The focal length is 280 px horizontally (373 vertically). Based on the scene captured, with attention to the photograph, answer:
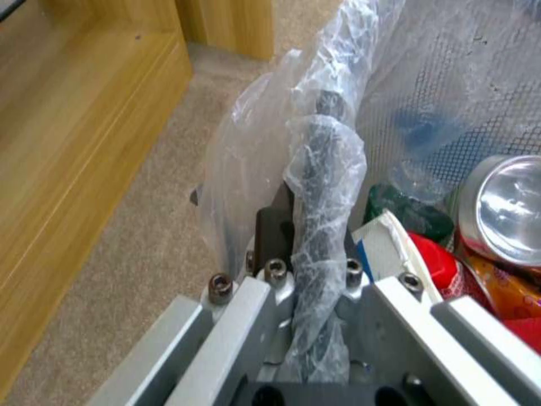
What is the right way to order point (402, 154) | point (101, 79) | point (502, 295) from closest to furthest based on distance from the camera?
point (502, 295) → point (402, 154) → point (101, 79)

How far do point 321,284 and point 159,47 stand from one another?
532 mm

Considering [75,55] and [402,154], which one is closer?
[402,154]

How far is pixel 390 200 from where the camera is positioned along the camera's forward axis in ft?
0.723

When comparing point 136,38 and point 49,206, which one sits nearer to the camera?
point 49,206

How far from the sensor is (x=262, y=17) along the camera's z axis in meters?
0.544

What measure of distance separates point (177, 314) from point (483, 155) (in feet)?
0.678

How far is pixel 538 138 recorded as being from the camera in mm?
171

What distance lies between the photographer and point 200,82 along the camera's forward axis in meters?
0.588

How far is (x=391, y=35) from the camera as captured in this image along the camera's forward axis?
150 millimetres

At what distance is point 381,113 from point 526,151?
9.2cm

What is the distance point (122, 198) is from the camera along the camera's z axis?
47.2 centimetres

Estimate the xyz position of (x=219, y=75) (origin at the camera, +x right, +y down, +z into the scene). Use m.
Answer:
(-0.110, -0.211, 0.595)

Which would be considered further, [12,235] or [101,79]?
[101,79]

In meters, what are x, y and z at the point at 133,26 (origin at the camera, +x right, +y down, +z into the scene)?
(-0.270, -0.266, 0.538)

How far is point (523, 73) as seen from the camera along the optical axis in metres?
0.160

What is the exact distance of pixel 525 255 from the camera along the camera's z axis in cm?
15.4

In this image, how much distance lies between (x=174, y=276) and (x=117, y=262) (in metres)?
0.096

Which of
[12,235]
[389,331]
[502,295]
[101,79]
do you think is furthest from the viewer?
[101,79]

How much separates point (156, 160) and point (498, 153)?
1.597 ft

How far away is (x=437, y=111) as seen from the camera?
18.3cm

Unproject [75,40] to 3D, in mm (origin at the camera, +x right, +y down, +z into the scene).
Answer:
(-383, -242, 531)

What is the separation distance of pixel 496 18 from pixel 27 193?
1.744 ft
